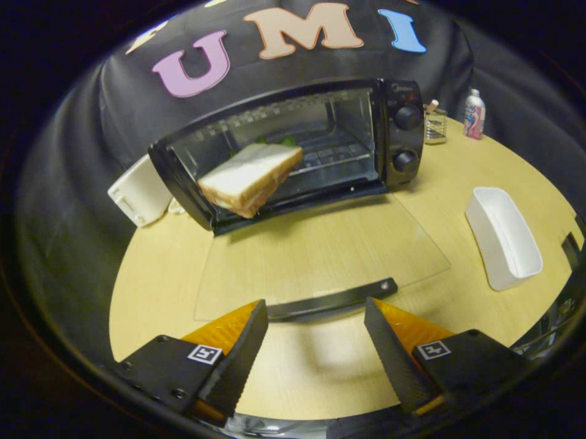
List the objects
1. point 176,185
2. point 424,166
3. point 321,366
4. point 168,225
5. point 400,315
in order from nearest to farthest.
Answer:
point 400,315
point 321,366
point 176,185
point 424,166
point 168,225

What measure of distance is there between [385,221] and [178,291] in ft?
1.101

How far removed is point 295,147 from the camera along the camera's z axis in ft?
0.818

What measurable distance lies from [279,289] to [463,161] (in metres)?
0.459

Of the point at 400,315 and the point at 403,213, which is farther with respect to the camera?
the point at 403,213

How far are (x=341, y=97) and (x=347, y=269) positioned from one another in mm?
226

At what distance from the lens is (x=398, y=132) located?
0.200 meters

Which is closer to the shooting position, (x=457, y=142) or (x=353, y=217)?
(x=353, y=217)

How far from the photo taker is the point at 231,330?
0.095 m

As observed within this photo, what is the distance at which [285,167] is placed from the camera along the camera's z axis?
236mm

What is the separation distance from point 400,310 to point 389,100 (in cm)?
23.6

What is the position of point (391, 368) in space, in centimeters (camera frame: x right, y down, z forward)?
(4.8, 8.9, 6.5)

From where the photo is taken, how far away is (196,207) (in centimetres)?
26.7

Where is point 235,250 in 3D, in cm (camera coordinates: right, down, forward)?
(-8.6, 5.2, 28.5)

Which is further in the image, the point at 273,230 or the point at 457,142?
the point at 457,142

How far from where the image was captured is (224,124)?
18.8 centimetres

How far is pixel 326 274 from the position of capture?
223 mm

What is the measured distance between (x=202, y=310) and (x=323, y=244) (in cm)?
19.8

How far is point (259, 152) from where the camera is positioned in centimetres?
26.5

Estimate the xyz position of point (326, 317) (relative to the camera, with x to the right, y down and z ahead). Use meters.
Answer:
(0.033, 0.120, 0.187)

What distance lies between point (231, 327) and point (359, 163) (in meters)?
0.293

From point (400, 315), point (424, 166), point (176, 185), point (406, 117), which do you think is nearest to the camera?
point (400, 315)

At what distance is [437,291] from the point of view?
0.543 ft
